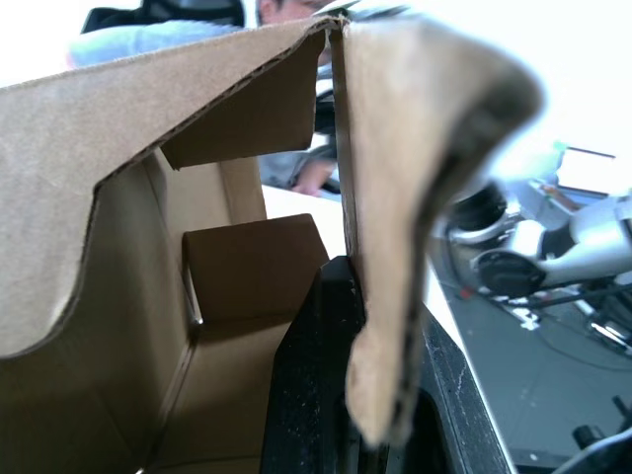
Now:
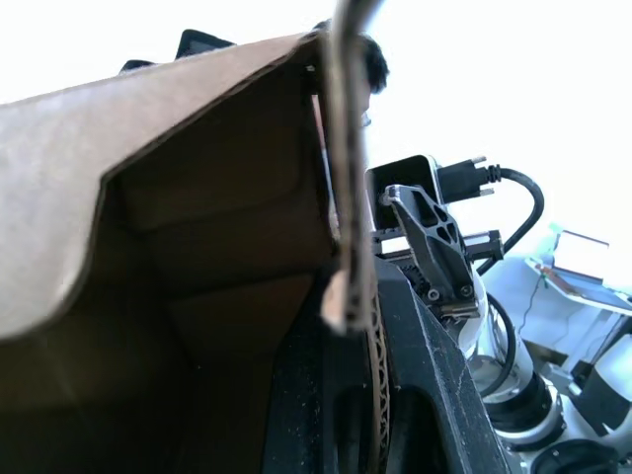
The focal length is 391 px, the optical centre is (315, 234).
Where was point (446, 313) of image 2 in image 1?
hidden
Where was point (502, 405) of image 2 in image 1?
hidden
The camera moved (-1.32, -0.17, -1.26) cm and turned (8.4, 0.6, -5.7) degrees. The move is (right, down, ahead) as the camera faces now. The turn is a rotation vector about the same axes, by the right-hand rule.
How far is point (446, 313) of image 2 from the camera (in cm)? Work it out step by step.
In image 1: hidden, so can't triangulate
Depth ≈ 17.6 cm
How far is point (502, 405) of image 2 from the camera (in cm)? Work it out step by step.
In image 1: hidden, so can't triangulate
Depth ≈ 28.3 cm
